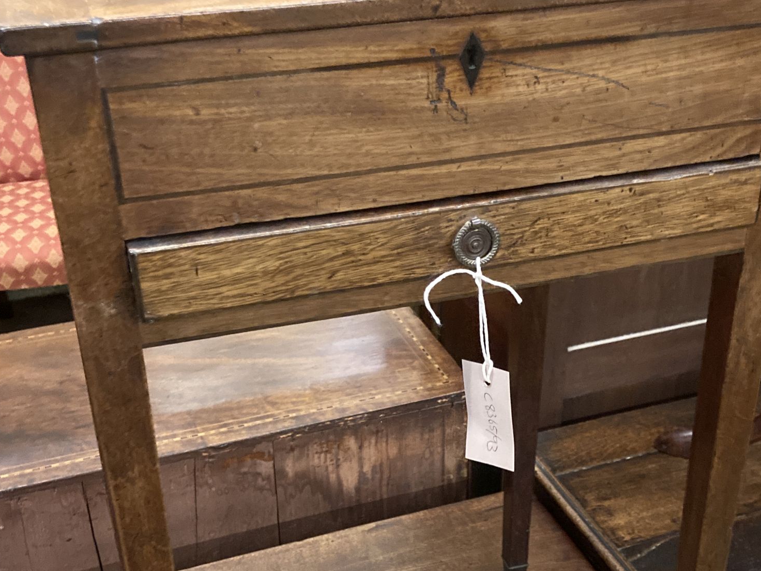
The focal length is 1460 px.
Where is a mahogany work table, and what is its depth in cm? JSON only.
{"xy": [411, 136], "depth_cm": 81.3}
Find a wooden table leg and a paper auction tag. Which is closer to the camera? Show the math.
Wooden table leg: pixel (127, 447), depth: about 84.8 cm
Paper auction tag: pixel (488, 416), depth: about 95.4 cm
Depths: 84.8 < 95.4
Closer to the camera: wooden table leg
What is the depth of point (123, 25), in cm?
73.2
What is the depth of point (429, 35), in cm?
78.9
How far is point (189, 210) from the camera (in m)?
0.793
